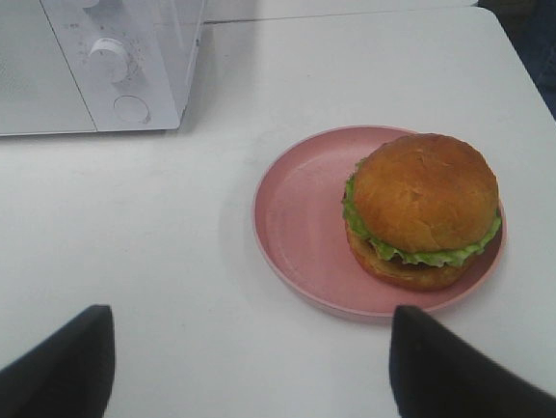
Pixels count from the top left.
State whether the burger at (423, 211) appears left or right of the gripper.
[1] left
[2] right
2
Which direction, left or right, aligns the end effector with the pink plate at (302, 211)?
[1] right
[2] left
1
